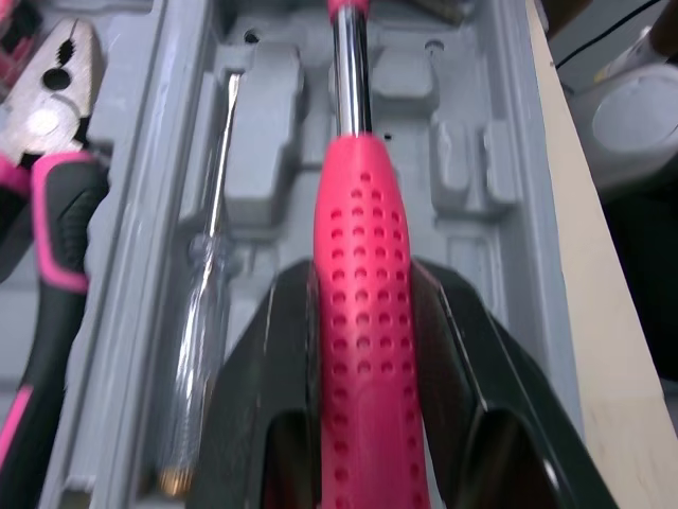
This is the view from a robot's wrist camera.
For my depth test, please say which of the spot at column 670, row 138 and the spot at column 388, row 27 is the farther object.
It's the spot at column 670, row 138.
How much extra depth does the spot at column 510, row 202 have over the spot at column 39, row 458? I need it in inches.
Roughly 1.0 in farther from the camera.
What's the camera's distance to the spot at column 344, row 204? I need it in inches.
3.9 in from the camera.
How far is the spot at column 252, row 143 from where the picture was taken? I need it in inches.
5.1 in.
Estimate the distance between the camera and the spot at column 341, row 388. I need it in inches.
It's 3.2 in away.
